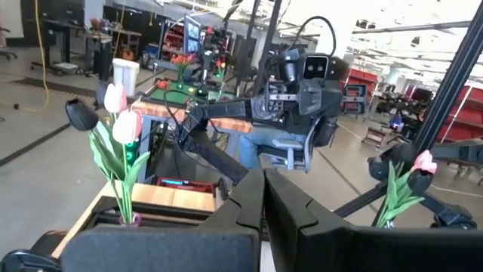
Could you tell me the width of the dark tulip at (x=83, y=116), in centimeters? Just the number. 3.2
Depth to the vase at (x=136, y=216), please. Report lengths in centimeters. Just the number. 45.2
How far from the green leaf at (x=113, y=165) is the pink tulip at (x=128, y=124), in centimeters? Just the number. 8.3
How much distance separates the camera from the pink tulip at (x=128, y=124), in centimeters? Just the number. 30.5
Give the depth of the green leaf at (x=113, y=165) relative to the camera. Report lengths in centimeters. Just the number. 34.9
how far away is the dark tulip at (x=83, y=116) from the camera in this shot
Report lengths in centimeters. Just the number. 32.5
